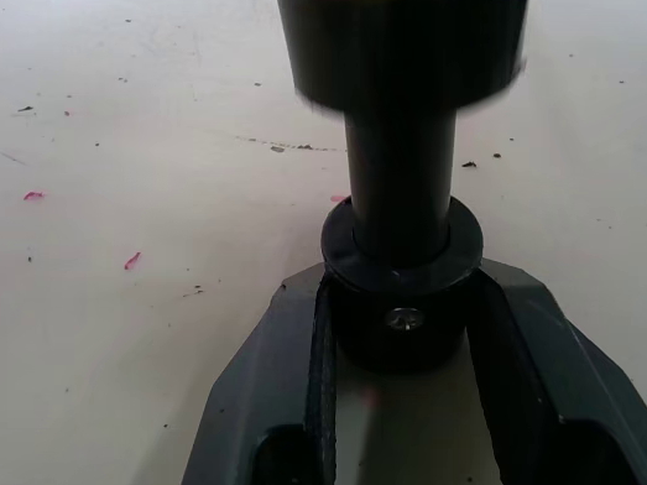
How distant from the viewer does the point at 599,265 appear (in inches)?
4.49

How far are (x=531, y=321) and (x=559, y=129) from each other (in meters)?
0.104

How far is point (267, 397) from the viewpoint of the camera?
63mm

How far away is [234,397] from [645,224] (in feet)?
0.373

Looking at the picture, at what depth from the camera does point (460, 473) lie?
85 millimetres

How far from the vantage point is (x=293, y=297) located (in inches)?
3.21

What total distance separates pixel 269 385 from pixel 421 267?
0.031 m

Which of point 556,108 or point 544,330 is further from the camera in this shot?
point 556,108

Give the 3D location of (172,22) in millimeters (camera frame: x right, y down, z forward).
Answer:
(-65, -95, 211)

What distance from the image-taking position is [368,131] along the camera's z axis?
2.54 inches

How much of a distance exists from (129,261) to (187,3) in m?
0.155

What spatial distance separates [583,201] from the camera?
12.9cm

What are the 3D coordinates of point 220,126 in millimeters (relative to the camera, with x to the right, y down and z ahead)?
(-33, -37, 157)

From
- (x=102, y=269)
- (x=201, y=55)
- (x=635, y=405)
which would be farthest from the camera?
(x=201, y=55)

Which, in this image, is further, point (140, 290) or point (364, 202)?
point (140, 290)

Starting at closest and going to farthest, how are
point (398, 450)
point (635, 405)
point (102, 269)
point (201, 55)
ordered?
point (635, 405) → point (398, 450) → point (102, 269) → point (201, 55)

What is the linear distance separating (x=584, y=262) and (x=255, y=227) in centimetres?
8.1

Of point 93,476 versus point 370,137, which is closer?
point 370,137

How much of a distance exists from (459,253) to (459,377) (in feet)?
0.095

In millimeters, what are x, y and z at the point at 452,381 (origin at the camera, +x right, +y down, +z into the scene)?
(25, 27, 95)

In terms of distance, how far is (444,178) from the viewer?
0.072 meters

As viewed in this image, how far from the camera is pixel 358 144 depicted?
68 mm

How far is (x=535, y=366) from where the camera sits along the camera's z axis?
2.51 inches
